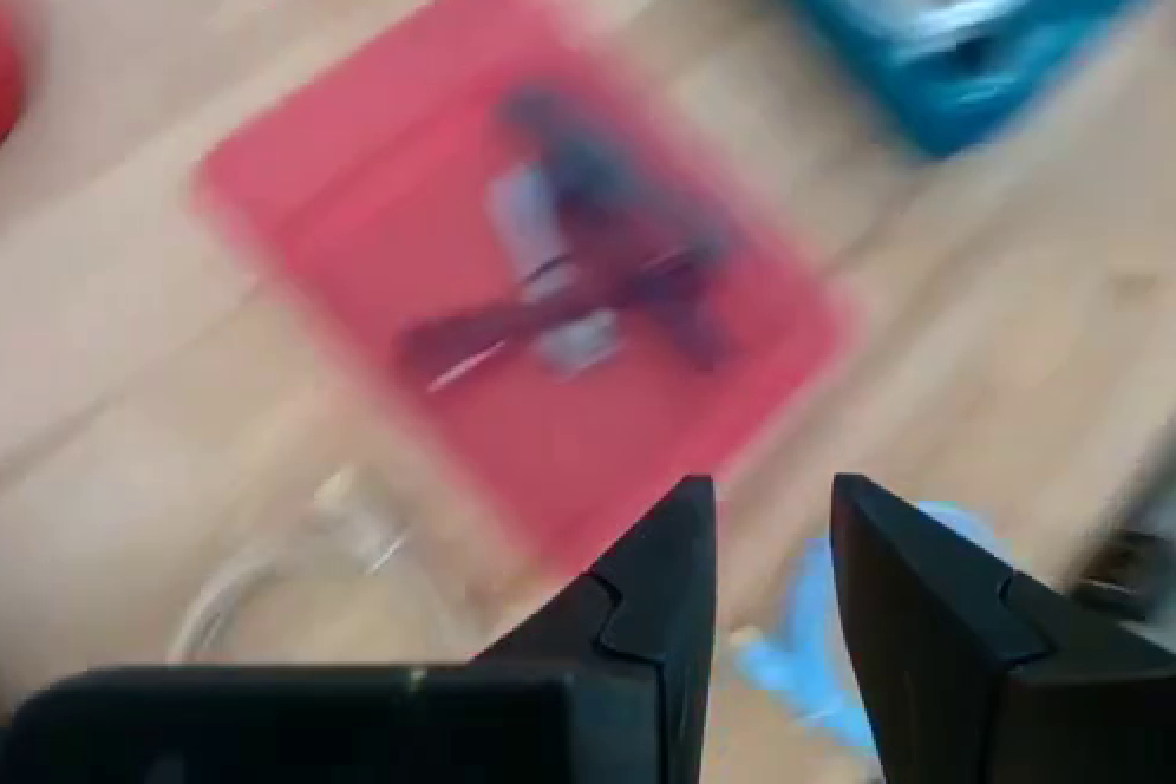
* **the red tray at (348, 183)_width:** 29.1 centimetres
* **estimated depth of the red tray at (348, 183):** 39.4 centimetres
